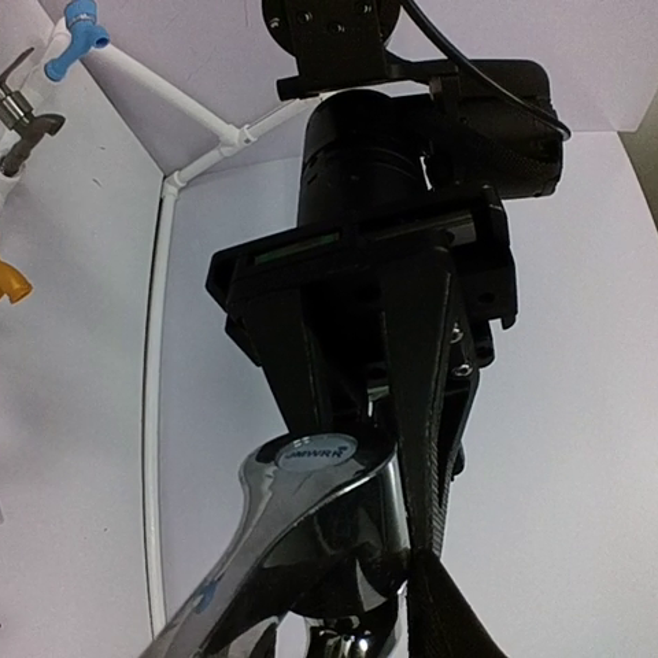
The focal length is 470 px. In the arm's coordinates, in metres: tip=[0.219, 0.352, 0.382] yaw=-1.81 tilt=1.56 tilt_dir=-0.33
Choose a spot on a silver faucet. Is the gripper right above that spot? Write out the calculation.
Silver faucet: at (317, 551)
Where the gripper would land: left of the picture
Offset right in the picture ~ -0.025 m, ignoring height (the point only appears right of the landing spot because of the viewpoint)
Offset up in the picture ~ -0.012 m
Picture right, in the arm's axes = (cos(yaw), sin(yaw)) = (cos(-1.81), sin(-1.81)) = (-0.237, -0.972)
Picture up, in the arm's axes = (-sin(yaw), cos(yaw)) = (0.972, -0.237)
Move = offset right * picture right + offset up * picture up = -0.025 * (-0.237, -0.972) + (-0.012) * (0.972, -0.237) = (-0.006, 0.027) m
Goal = tip + move = (0.219, 0.352) + (-0.006, 0.027) = (0.213, 0.379) m
Length of the move = sqrt((-0.006)**2 + 0.027**2) = 0.028 m
Lined up (within 0.02 m)? 0.028 >= 0.02, so no
